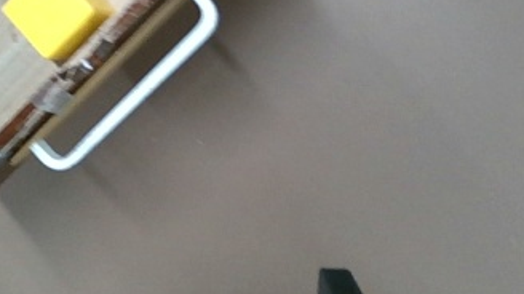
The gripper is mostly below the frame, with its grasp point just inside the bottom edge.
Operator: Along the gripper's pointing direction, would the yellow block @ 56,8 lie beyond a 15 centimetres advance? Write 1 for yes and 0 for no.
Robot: 1
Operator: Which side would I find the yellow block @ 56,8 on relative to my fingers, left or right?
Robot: Left
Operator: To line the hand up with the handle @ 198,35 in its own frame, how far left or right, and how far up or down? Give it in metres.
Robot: Right 0.024 metres, up 0.045 metres
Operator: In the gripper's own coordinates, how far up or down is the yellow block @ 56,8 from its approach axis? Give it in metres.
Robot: Up 0.063 metres
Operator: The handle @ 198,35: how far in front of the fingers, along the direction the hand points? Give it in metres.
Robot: 0.259 metres
